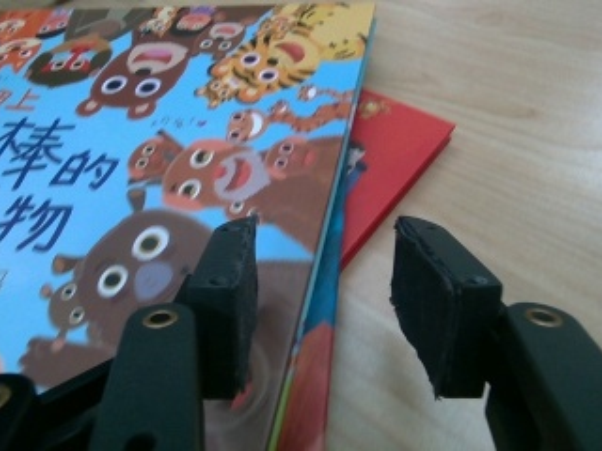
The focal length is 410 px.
[request] The spot at column 162, row 284 — depth in cm?
[reply] 12.2 centimetres
[request] what depth is the spot at column 563, row 267 at
[cm]
[reply] 13.8 centimetres
[request] Can you tell how far the spot at column 119, row 175 is from the camera in cm?
[reply] 15.0 centimetres
[request] Along the viewing direction, how far away is the spot at column 316, row 369 in cm?
[reply] 11.2 centimetres
[request] please estimate depth for the spot at column 110, row 254
[cm]
[reply] 13.0 centimetres
[request] Of the spot at column 435, row 203 and the spot at column 459, row 104, which one is farther from the camera?
[reply] the spot at column 459, row 104
[request] In three-dimensional space, how far apart are the spot at column 459, row 104 and the spot at column 316, row 369 in cm?
[reply] 13.8 centimetres
[request] Distance between the spot at column 563, row 267 and the spot at column 435, row 203 please
[cm]
[reply] 4.7 centimetres
